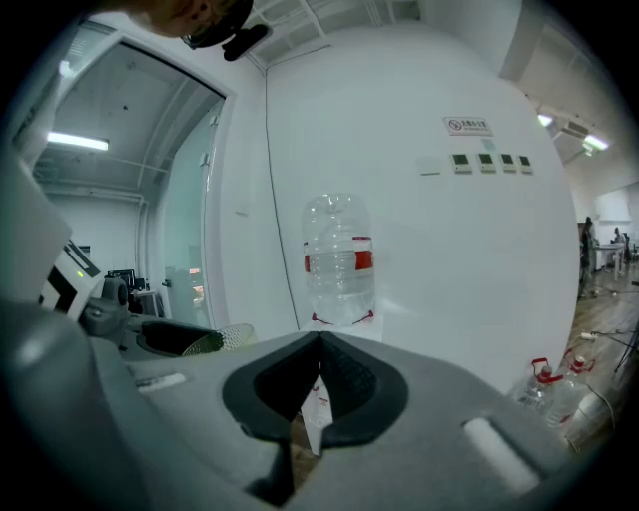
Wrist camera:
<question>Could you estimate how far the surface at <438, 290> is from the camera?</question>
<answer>53 cm.</answer>
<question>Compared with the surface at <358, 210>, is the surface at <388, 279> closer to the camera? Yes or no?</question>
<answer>No.</answer>
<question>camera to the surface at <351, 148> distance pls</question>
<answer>67 cm.</answer>
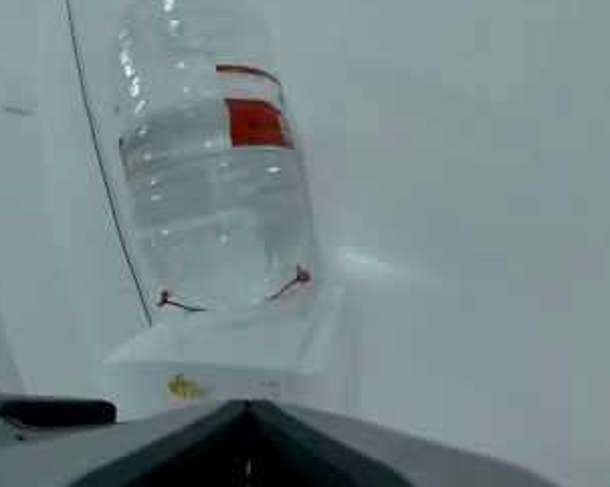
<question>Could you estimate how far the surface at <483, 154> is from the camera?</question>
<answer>49 cm.</answer>
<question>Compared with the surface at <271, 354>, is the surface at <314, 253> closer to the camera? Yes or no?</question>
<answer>No.</answer>
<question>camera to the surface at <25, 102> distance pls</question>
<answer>61 cm.</answer>
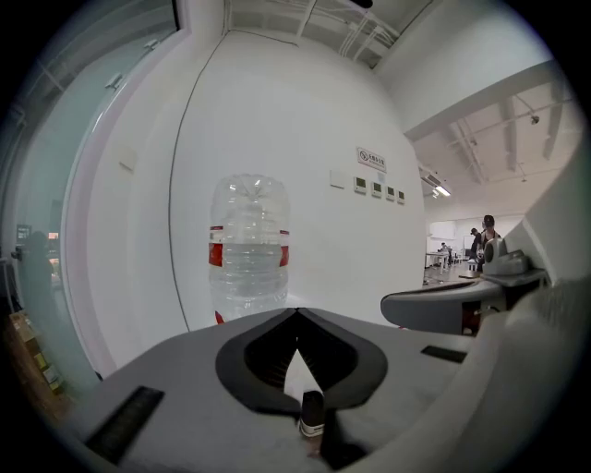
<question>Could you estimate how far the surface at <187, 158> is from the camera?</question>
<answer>49 cm.</answer>
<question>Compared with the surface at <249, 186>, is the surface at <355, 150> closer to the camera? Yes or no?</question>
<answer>No.</answer>
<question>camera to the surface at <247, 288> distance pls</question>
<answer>33 cm.</answer>
